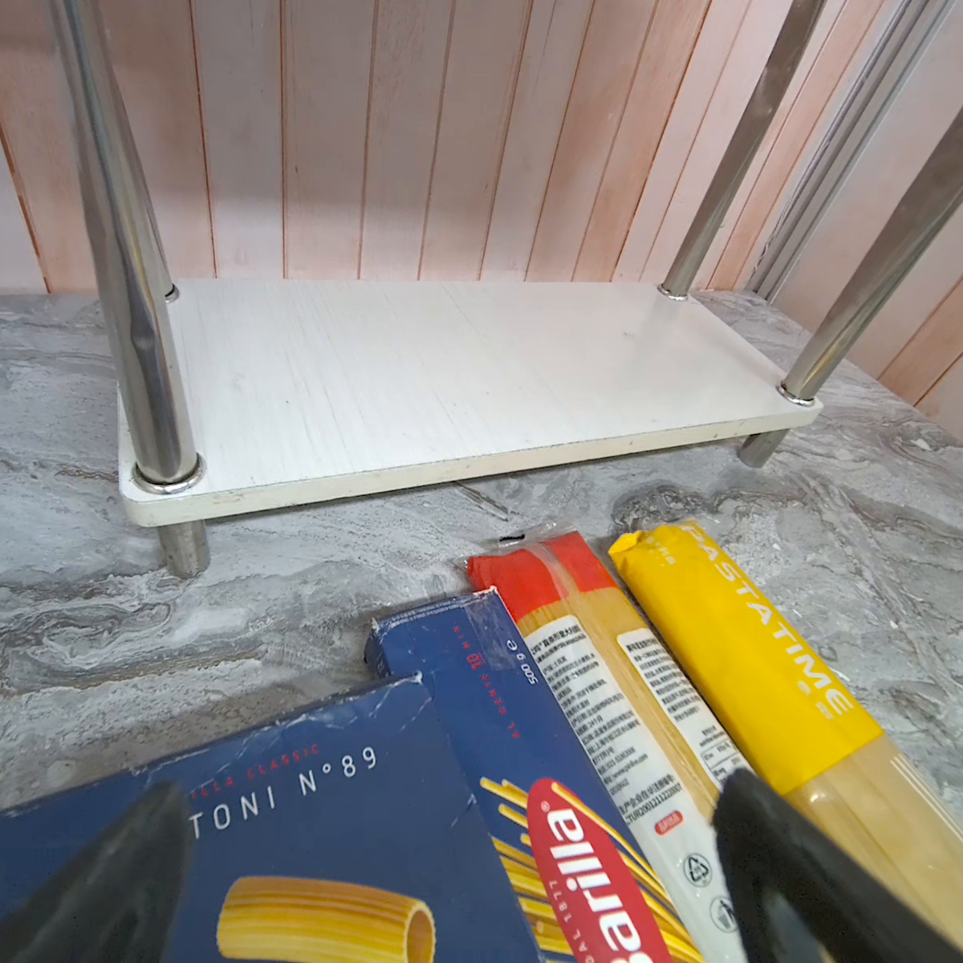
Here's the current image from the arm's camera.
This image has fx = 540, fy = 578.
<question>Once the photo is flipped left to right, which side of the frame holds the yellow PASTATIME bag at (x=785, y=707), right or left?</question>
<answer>left</answer>
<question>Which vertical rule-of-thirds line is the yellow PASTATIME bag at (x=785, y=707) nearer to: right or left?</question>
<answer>right</answer>
